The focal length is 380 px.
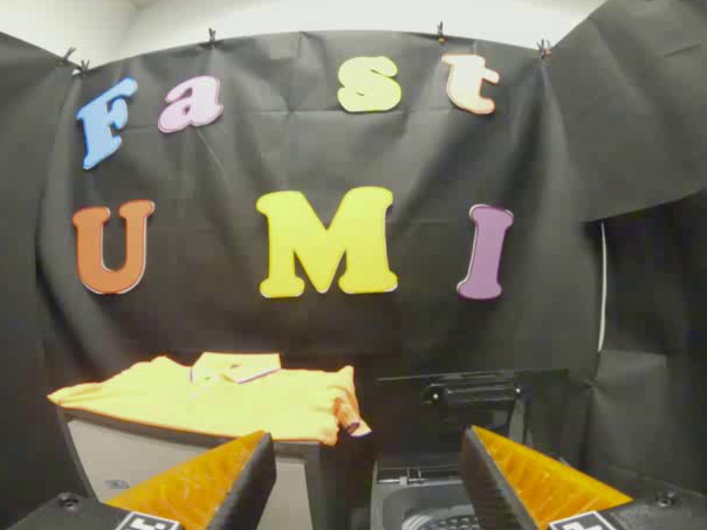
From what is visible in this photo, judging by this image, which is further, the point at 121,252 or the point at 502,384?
the point at 121,252

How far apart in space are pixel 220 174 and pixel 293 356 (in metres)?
0.624

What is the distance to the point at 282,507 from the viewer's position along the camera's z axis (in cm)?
31.0

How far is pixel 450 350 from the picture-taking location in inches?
39.99

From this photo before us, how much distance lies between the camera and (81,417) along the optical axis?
341 mm

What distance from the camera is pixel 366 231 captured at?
100.9 cm

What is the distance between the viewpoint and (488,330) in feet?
3.383

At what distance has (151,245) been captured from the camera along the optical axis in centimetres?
100.0

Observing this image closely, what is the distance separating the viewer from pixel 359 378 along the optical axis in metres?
1.006

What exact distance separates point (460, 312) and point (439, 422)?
46.8 cm

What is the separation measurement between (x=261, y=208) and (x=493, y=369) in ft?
2.749

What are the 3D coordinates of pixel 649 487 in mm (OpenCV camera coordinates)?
(705, 600, 518)

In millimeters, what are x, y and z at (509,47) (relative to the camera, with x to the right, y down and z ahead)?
(549, -932, 1065)

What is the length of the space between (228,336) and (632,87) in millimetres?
1334

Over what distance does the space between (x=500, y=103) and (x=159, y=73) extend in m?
1.173

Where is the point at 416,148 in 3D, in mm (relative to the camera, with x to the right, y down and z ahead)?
(174, -387, 1023)

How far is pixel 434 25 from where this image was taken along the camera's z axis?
1063 millimetres

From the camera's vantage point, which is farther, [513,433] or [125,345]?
[125,345]

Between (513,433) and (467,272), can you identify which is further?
(467,272)

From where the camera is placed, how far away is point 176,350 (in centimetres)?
98.9

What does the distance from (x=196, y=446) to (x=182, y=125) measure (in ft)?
3.507
